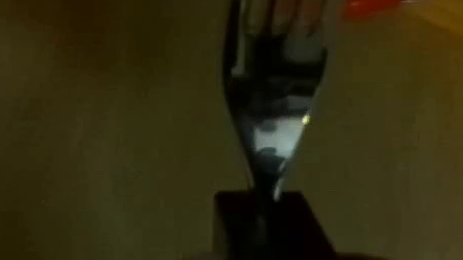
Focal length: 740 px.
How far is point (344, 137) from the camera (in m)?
0.369
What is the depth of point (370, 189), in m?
0.375
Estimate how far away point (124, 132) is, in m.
0.298
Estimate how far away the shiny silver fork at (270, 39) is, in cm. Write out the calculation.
Actual size ≈ 2.2 cm
Endpoints: (226, 28), (326, 54)
Size in the image = sqrt((326 - 226)^2 + (54 - 28)^2) = 103 px
Distance = focal length * actual size / size in the image = 740 * 2.2 / 103 = 15.8 cm
